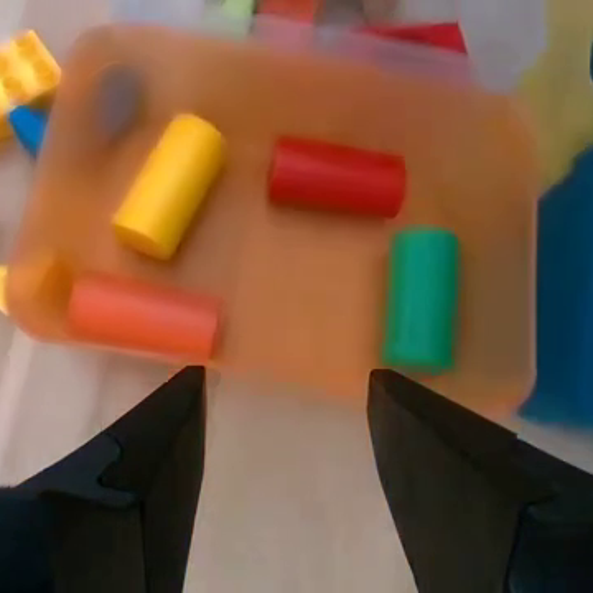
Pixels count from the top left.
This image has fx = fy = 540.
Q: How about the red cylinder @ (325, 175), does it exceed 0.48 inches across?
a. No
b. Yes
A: b
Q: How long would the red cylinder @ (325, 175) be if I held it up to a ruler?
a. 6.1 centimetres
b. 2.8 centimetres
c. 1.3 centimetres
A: a
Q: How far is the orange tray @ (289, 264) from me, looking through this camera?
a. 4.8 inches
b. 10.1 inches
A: b
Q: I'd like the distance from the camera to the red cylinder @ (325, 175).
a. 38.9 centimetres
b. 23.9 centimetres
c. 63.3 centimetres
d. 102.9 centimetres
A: b
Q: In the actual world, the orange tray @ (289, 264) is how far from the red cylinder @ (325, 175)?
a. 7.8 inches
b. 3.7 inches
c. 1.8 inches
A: c
